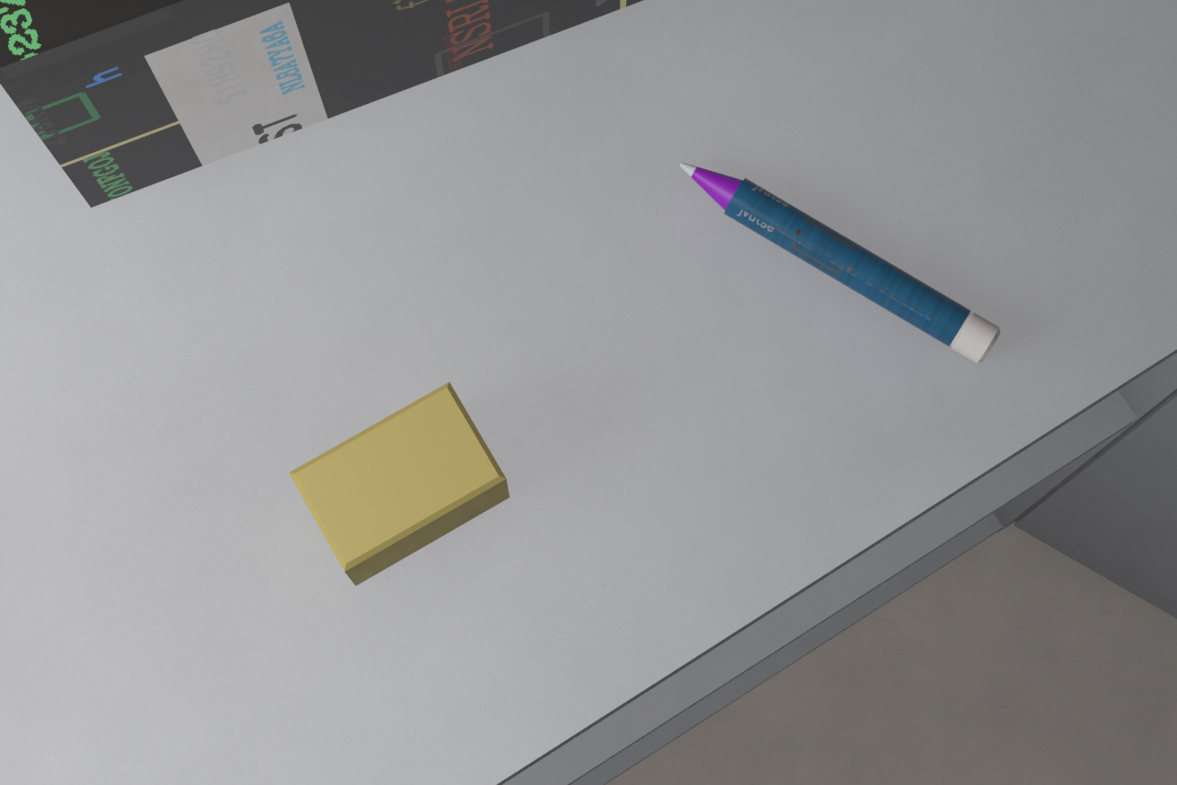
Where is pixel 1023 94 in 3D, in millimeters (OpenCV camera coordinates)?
(115, -79, 574)

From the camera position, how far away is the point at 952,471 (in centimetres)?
55.2

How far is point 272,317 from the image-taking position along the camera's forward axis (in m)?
0.56

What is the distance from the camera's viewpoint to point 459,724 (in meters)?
0.54

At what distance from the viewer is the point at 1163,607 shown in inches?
42.86

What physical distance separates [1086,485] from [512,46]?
0.48m

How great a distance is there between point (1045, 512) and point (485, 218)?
1.815 feet

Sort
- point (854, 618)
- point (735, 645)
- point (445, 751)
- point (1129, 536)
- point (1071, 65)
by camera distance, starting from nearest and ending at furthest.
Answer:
point (445, 751)
point (1071, 65)
point (735, 645)
point (1129, 536)
point (854, 618)

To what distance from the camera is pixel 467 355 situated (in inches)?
21.98

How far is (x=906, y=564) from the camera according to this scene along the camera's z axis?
2.682ft

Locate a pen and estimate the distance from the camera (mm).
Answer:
(850, 263), 553 mm

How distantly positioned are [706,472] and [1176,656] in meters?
0.61

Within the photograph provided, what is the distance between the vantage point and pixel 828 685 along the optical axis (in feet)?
3.58

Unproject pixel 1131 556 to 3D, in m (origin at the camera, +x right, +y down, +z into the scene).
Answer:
(0.259, 0.078, 1.037)

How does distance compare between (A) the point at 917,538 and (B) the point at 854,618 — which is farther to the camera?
(B) the point at 854,618

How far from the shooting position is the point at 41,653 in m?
0.54

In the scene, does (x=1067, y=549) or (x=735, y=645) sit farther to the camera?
(x=1067, y=549)

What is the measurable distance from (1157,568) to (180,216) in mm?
612
